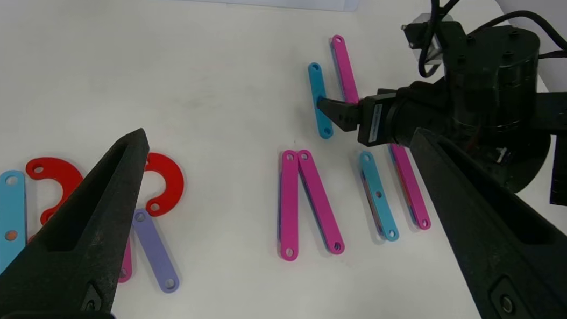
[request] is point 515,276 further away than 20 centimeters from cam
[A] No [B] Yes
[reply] [A]
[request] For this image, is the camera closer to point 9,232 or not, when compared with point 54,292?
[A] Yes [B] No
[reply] [B]
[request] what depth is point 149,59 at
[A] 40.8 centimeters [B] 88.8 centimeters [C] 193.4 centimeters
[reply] [A]
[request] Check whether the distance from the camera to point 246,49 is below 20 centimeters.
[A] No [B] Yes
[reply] [A]
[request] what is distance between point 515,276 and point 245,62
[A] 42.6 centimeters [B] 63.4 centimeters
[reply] [A]
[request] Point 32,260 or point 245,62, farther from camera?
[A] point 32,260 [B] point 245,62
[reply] [B]
